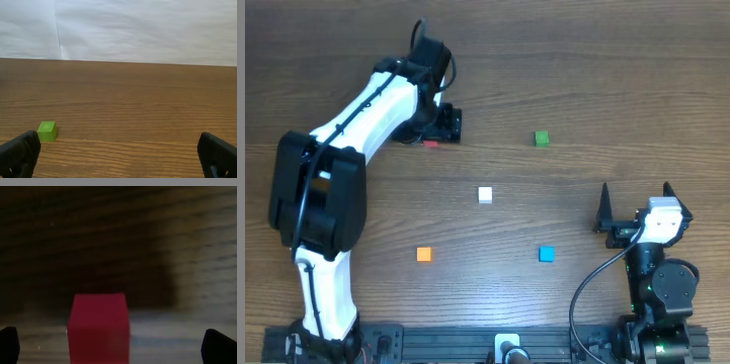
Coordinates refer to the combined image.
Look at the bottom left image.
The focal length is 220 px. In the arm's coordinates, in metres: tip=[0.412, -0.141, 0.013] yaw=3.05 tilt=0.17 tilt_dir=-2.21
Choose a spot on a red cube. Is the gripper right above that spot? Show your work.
Red cube: pixel (98, 332)
Going straight down, the gripper lands at: (107, 341)
Offset right in the image ≈ -0.004 m
Offset up in the image ≈ 0.010 m
Image right, in the arm's axes = (cos(yaw), sin(yaw)) = (cos(3.05), sin(3.05)) = (-0.996, 0.091)
Image up, in the arm's axes = (-sin(yaw), cos(yaw)) = (-0.091, -0.996)
Move = offset right * image right + offset up * image up = -0.004 * (-0.996, 0.091) + 0.010 * (-0.091, -0.996) = (0.003, -0.010) m
New position = tip + move = (0.412, -0.141) + (0.003, -0.010) = (0.415, -0.151) m
Length of the move = sqrt(0.003^2 + (-0.010)^2) = 0.010 m
Lined up (within 0.02 m)? 0.010 < 0.02, so yes
